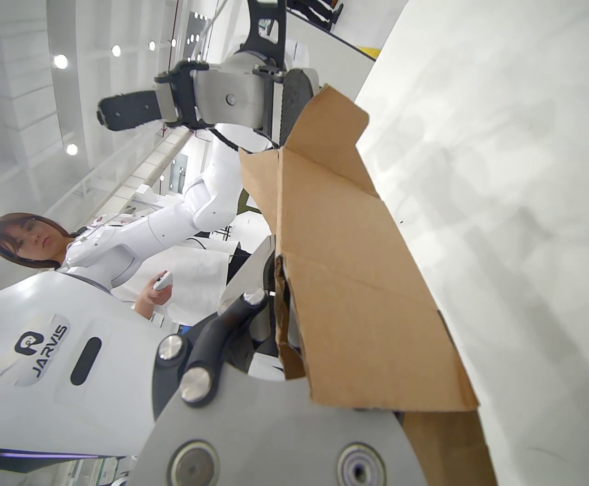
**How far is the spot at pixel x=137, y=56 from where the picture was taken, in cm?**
Estimated at 438.9cm.

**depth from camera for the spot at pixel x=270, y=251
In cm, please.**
Depth: 10.7cm.

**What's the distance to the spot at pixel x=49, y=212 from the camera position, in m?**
Close to 3.574m.

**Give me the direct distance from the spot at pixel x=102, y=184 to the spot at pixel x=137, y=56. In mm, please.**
Somewhere around 2833mm.

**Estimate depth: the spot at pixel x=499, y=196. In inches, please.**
Somewhere near 8.0in.

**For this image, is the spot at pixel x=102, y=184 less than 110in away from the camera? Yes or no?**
no

